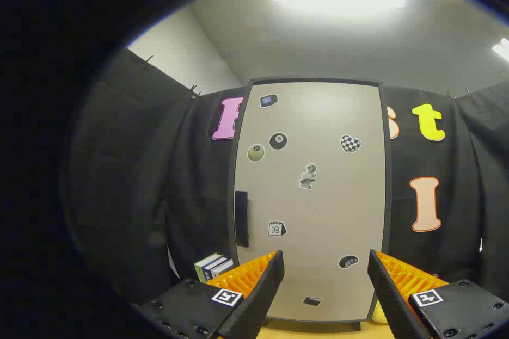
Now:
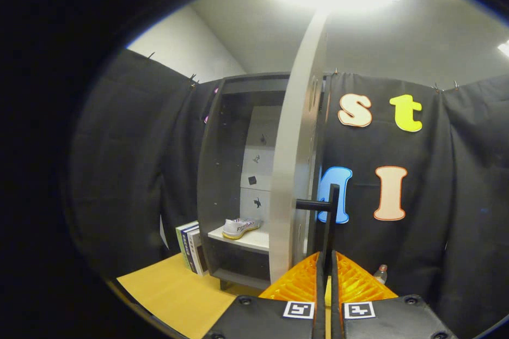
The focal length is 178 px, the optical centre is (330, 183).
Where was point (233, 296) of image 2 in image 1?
hidden
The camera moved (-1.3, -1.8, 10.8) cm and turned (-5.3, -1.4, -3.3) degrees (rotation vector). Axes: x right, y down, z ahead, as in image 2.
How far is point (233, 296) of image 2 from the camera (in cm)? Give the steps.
Same point in image 1: hidden, so can't triangulate
Estimated depth ≈ 48.5 cm
